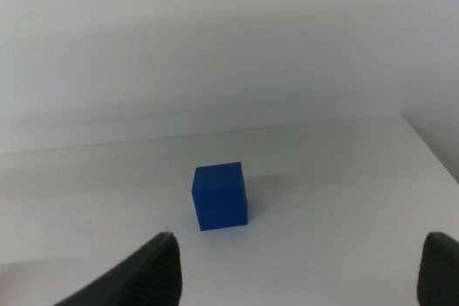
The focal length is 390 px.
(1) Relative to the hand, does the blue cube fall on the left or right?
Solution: Left
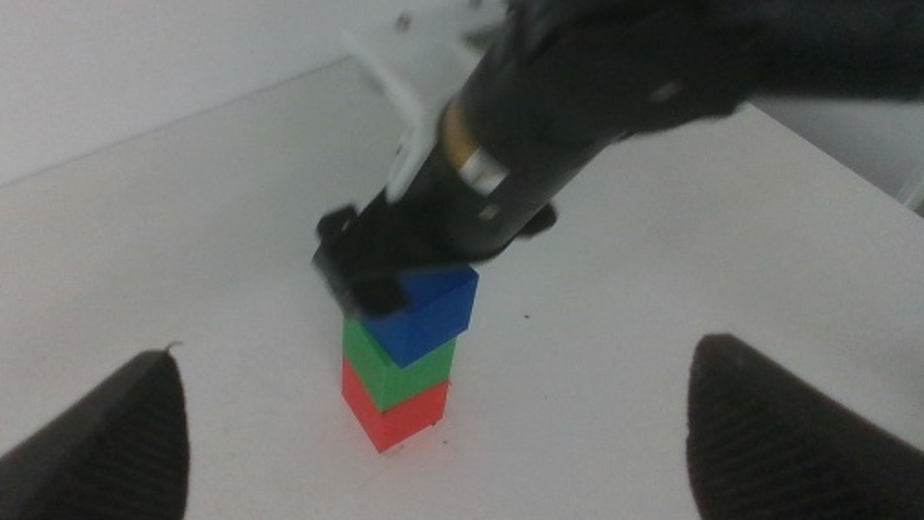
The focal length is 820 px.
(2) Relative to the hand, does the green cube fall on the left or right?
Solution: Left
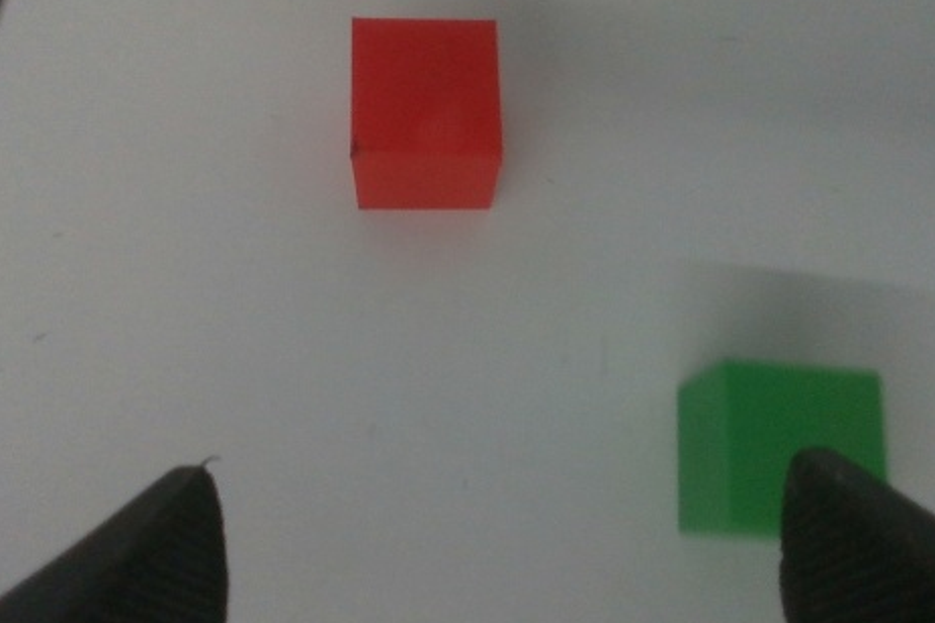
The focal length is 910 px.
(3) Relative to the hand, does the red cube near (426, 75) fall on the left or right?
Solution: Left
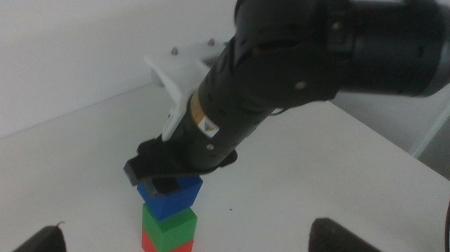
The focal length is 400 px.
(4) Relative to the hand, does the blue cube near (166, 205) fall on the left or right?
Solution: Left
